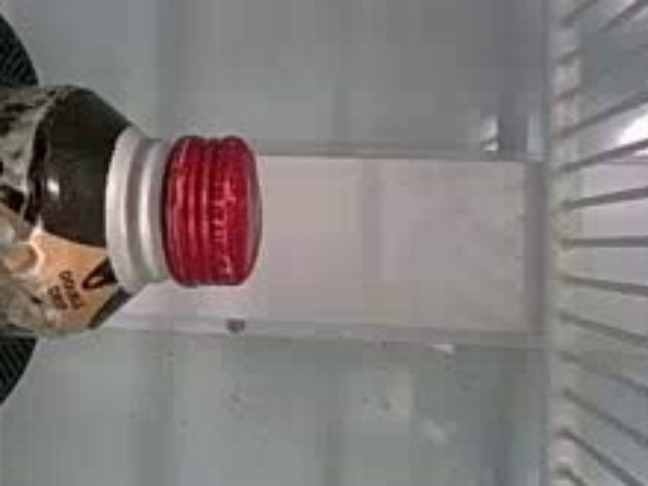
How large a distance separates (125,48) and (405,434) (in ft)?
0.799

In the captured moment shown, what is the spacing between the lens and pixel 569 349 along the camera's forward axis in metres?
0.301

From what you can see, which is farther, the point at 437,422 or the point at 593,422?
the point at 437,422

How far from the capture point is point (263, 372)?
323mm

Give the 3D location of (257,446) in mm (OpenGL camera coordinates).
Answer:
(-34, -101, -324)

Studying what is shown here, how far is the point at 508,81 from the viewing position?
324 mm

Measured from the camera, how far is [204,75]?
32.6cm

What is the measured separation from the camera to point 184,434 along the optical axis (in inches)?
12.73

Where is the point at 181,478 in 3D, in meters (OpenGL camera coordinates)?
(-0.073, -0.119, -0.324)

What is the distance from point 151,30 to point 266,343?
0.571 feet

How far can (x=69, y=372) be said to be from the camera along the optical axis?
1.053 feet

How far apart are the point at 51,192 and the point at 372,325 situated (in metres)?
0.212

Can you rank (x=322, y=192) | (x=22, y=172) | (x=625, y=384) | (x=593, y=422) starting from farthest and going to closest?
(x=322, y=192) → (x=593, y=422) → (x=625, y=384) → (x=22, y=172)

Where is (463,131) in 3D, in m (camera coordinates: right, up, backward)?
(0.068, 0.056, -0.326)

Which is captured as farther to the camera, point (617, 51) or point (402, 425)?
point (402, 425)

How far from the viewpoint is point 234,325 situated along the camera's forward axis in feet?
1.053

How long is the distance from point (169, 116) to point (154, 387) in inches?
5.53

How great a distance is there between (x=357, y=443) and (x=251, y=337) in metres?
0.073

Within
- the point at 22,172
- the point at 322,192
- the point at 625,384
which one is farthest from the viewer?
the point at 322,192

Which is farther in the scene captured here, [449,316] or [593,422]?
[449,316]

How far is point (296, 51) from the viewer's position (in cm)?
32.5

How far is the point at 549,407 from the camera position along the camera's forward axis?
307mm

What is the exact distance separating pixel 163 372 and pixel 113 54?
0.169m
